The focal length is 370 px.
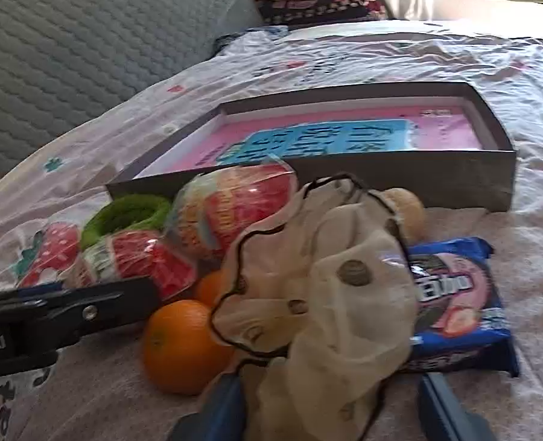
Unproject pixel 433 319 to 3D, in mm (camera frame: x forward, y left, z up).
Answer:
(120, -57, -34)

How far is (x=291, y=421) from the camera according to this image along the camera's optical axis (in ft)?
0.311

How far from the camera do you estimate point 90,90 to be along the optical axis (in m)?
0.886

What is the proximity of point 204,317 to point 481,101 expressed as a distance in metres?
0.297

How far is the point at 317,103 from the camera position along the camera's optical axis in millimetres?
423

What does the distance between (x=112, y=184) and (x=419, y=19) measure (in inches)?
104.64

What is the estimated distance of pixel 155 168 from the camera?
0.351m

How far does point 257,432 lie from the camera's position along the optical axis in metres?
0.098

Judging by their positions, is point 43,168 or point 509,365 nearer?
point 509,365

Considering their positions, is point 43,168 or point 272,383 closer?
point 272,383

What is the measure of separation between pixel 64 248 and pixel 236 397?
24.3cm

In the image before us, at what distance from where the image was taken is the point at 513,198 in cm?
20.1

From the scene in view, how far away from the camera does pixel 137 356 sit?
0.541 feet

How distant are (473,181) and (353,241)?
0.123 m

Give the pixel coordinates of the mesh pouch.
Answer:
(313, 309)

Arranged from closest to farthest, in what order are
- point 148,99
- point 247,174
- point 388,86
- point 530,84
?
point 247,174, point 388,86, point 530,84, point 148,99

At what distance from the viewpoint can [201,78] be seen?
804 mm

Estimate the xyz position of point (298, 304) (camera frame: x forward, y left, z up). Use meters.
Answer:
(0.123, -0.009, -0.029)
